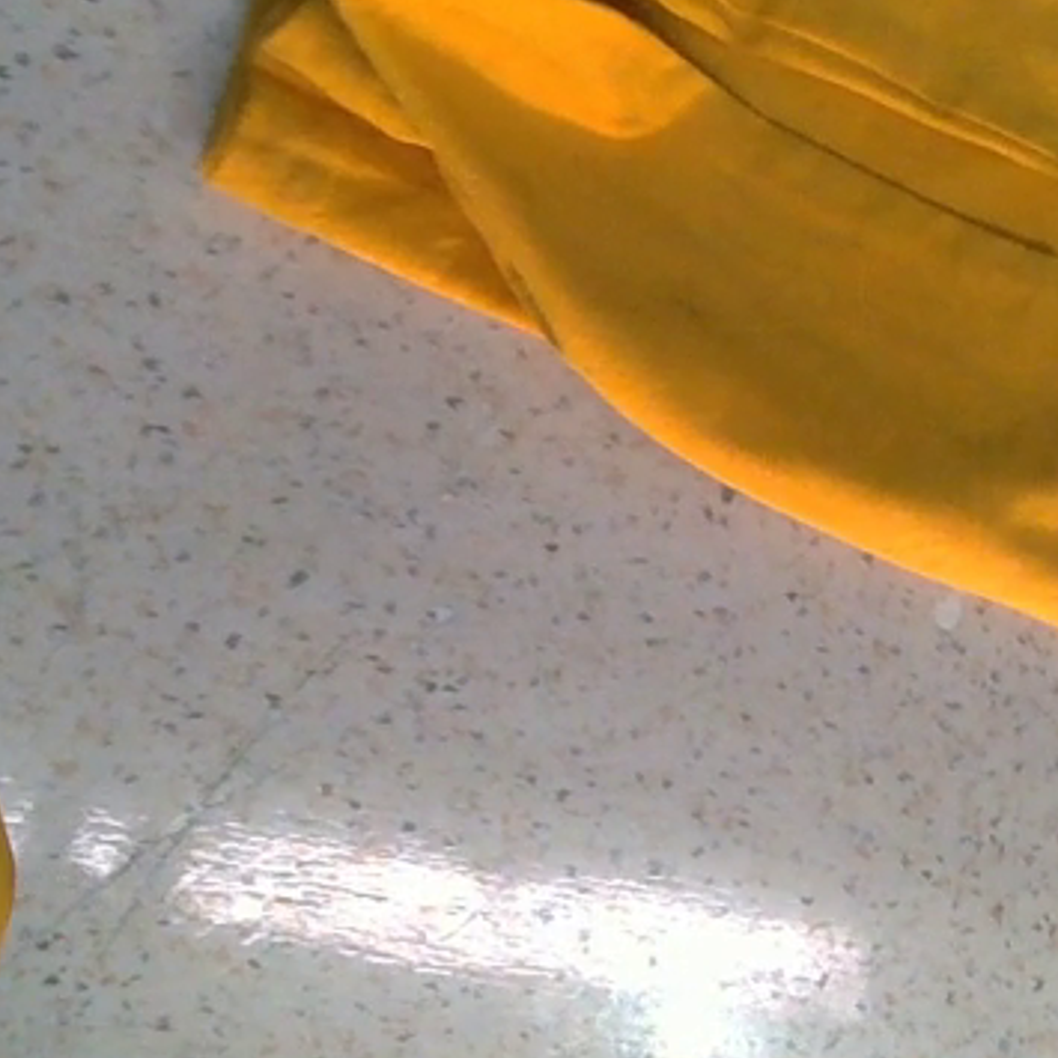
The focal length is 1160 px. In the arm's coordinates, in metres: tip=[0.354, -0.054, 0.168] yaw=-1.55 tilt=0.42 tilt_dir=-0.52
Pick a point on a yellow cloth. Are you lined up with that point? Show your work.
Yellow cloth: at (973, 105)
Spot straight below the gripper: (412, 498)
Offset right in the picture ≈ 0.123 m
Offset up in the picture ≈ 0.083 m
Picture right, in the arm's axes = (cos(yaw), sin(yaw)) = (cos(-1.55), sin(-1.55)) = (0.021, -1.000)
Picture up, in the arm's axes = (-sin(yaw), cos(yaw)) = (1.000, 0.021)
Move = offset right · picture right + offset up · picture up = 0.123 · (0.021, -1.000) + 0.083 · (1.000, 0.021) = (0.086, -0.121) m
Goal = tip + move = (0.354, -0.054) + (0.086, -0.121) = (0.440, -0.175) m
Length of the move = √(0.086² + (-0.121)²) = 0.148 m
Lined up (within 0.02 m)? 0.148 ≥ 0.02, so no
